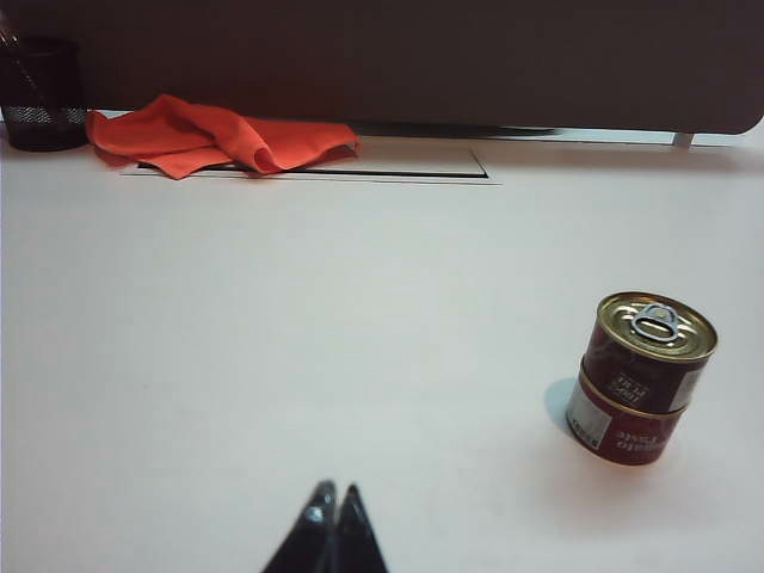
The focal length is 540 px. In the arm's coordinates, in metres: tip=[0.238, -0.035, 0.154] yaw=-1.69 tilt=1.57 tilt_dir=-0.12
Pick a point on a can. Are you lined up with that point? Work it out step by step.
Can: pixel (651, 345)
Spot straight below the gripper: below the image
Offset right in the image ≈ 0.129 m
Offset up in the image ≈ 0.140 m
Image right, in the arm's axes = (cos(yaw), sin(yaw)) = (cos(-1.69), sin(-1.69)) = (-0.119, -0.993)
Image up, in the arm's axes = (-sin(yaw), cos(yaw)) = (0.993, -0.119)
Move = offset right · image right + offset up · image up = 0.129 · (-0.119, -0.993) + 0.140 · (0.993, -0.119) = (0.124, -0.145) m
New position = tip + move = (0.238, -0.035) + (0.124, -0.145) = (0.362, -0.180) m
Distance to move = √(0.124² + (-0.145)²) = 0.191 m
Lined up (within 0.02 m)? 0.191 ≥ 0.02, so no
